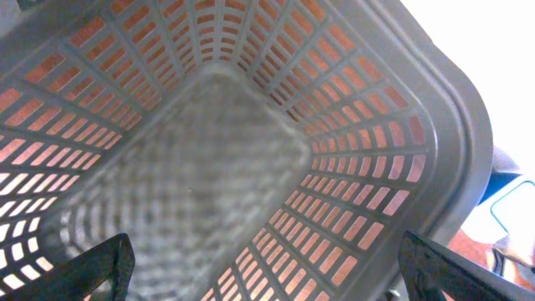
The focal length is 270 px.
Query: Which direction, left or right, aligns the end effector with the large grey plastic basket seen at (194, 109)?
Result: Left
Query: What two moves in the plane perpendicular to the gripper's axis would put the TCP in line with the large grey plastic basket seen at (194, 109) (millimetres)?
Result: 110 mm left / 49 mm down
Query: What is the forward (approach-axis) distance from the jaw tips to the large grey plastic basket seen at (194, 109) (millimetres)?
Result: 315 mm
